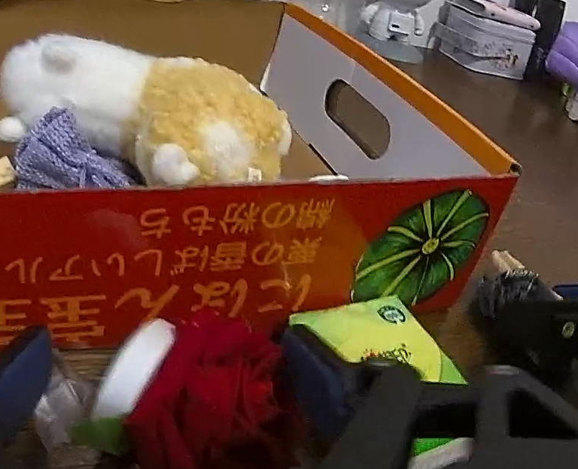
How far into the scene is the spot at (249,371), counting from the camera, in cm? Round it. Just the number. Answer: 14
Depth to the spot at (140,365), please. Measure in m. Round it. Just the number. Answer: 0.13
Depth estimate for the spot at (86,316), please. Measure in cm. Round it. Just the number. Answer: 16
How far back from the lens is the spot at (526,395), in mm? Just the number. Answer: 92
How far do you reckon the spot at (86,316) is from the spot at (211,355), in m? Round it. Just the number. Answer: 0.05
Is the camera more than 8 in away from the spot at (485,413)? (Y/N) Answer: N.
